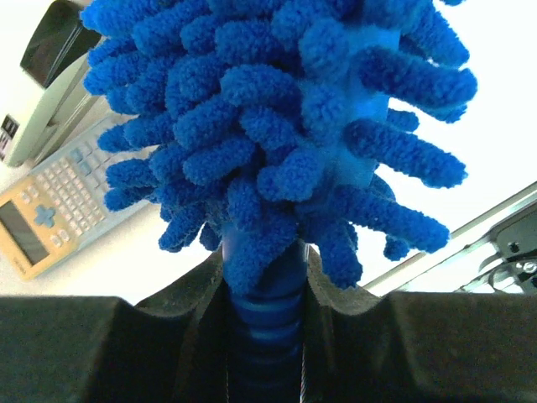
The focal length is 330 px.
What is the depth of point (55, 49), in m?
0.229
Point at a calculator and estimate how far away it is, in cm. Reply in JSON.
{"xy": [54, 213], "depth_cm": 28.8}
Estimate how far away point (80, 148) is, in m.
0.277
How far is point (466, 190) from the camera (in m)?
0.273
